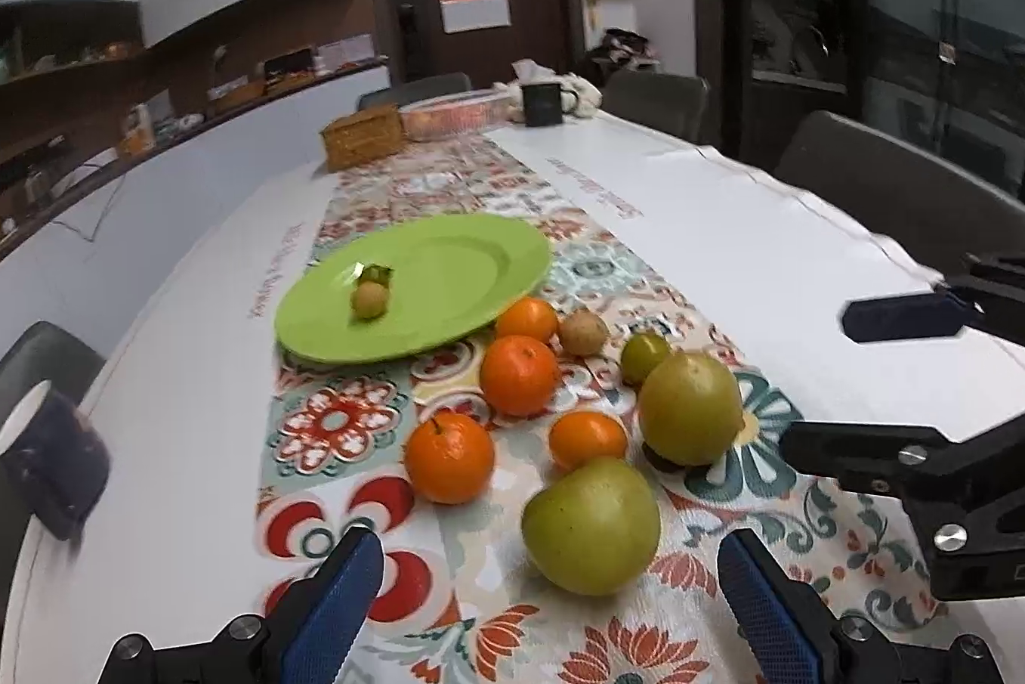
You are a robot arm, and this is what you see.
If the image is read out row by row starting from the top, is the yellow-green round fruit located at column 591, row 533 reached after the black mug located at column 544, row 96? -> yes
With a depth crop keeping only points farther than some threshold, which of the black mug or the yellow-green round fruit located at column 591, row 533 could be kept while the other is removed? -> the black mug
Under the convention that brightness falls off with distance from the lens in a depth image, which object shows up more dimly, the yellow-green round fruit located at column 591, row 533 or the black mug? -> the black mug
